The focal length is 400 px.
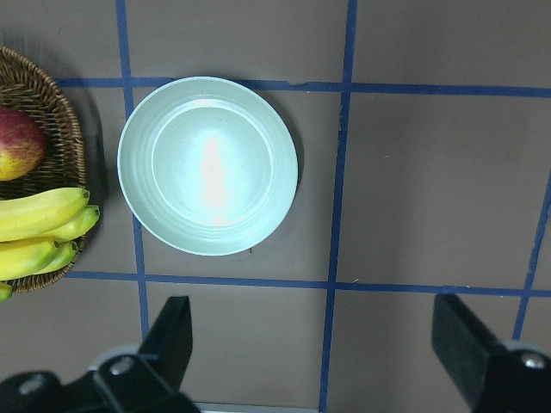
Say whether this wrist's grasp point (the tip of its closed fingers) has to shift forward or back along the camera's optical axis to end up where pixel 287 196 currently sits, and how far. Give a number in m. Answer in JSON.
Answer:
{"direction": "forward", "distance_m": 0.287}

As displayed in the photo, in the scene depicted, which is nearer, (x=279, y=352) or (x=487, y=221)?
(x=487, y=221)

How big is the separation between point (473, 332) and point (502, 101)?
1.291ft

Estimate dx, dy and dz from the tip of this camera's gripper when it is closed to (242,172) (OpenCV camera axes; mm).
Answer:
(-57, -76, 298)

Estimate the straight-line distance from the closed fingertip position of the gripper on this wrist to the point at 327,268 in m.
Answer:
0.341

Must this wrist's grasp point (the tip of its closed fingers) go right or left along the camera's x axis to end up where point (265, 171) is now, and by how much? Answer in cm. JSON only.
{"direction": "left", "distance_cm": 3.1}

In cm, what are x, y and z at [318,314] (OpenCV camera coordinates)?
(4.6, 14.0, 51.4)

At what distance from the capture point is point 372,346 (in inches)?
20.67

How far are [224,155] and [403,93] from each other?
20.7 centimetres

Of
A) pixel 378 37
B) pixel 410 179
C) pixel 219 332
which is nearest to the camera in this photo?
pixel 378 37

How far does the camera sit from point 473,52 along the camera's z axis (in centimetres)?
41.8

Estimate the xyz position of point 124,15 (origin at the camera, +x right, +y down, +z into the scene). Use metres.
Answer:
(-0.166, -0.199, 0.421)

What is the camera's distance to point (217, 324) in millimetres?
524

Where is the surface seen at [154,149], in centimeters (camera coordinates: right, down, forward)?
(-14.3, -6.3, 45.1)

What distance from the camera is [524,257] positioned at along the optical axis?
0.482m

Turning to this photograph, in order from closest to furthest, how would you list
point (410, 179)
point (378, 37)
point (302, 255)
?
point (378, 37), point (410, 179), point (302, 255)

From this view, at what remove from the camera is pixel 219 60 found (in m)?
0.430

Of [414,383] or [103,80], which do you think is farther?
[414,383]

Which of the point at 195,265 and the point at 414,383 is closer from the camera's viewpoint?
the point at 195,265

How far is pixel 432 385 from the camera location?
0.540 meters

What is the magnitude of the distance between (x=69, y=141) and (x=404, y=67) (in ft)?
1.215

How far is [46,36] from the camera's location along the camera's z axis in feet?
1.410

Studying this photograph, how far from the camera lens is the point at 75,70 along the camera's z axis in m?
0.438

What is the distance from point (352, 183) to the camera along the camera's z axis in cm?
46.3

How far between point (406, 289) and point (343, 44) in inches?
11.75

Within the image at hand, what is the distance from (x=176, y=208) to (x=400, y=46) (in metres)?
0.304

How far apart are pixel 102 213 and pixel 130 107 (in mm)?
134
